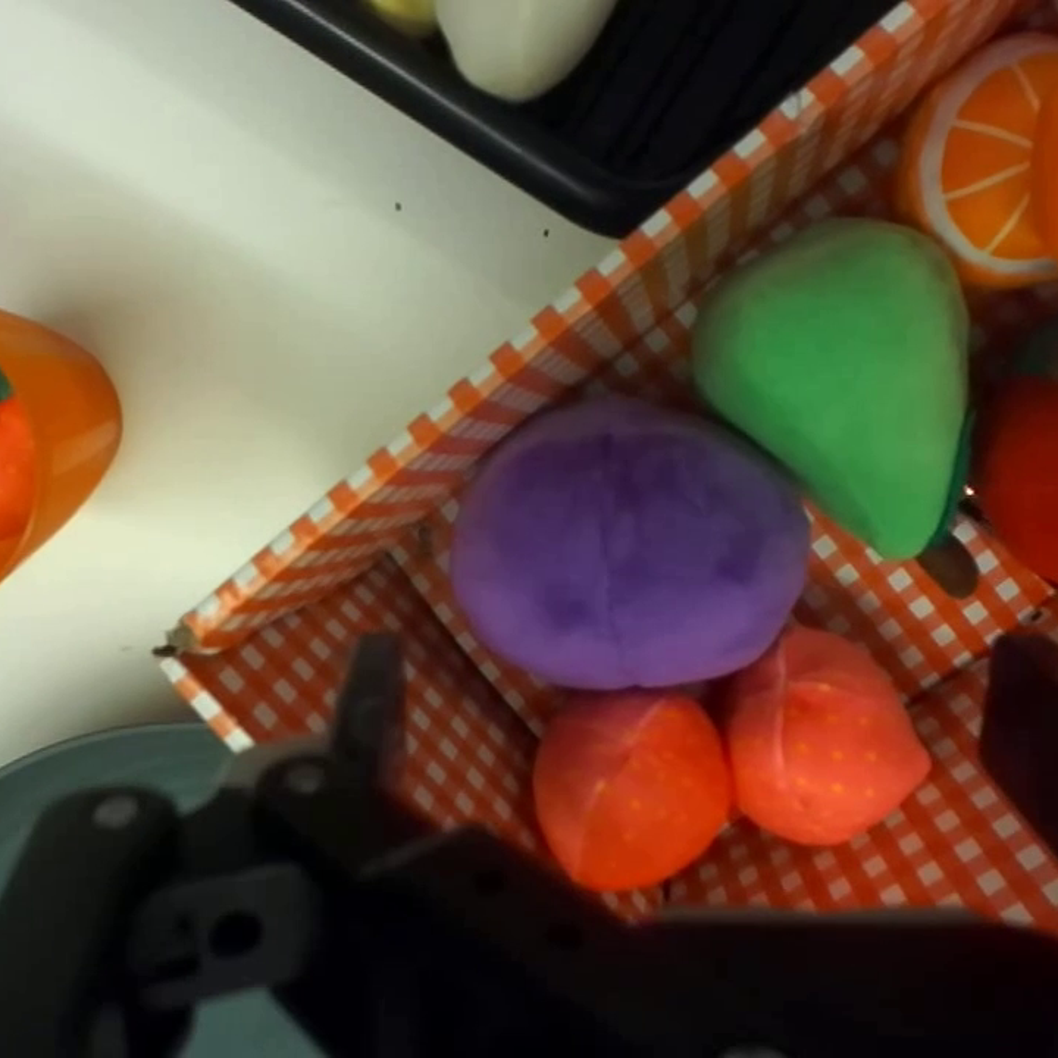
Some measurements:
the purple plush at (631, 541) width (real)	0.082 m
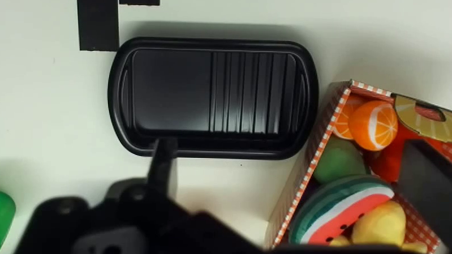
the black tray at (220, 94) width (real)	0.150 m
